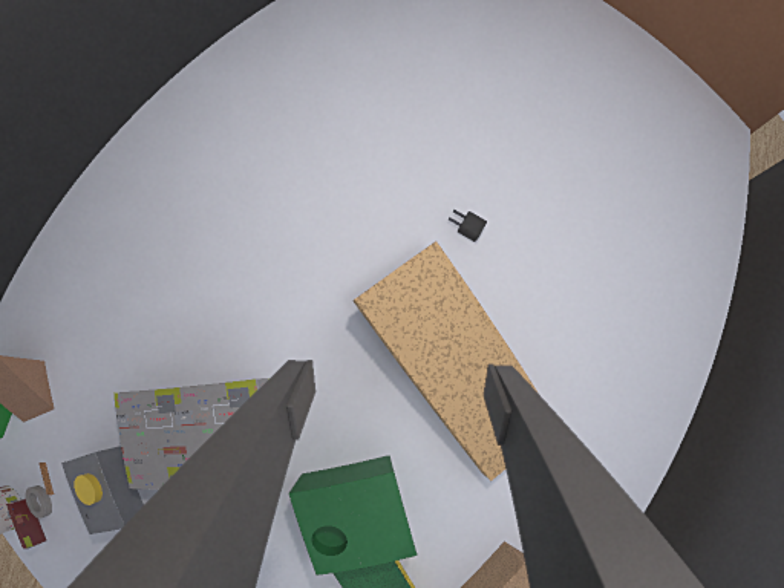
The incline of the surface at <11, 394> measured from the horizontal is 53 degrees.
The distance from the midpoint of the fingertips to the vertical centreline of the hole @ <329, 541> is 0.174 m.
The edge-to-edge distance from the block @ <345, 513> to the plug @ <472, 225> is 0.272 m.
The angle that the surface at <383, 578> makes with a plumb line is 90 degrees.
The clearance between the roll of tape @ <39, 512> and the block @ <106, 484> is 0.125 m.
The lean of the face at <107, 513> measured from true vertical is 90 degrees.
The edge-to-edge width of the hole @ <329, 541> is 0.035 m.
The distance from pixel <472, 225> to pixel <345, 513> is 0.345 m.
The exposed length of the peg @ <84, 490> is 0.014 m.
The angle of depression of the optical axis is 77 degrees.
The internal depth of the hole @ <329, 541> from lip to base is 0.022 m.
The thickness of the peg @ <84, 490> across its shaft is 0.037 m.
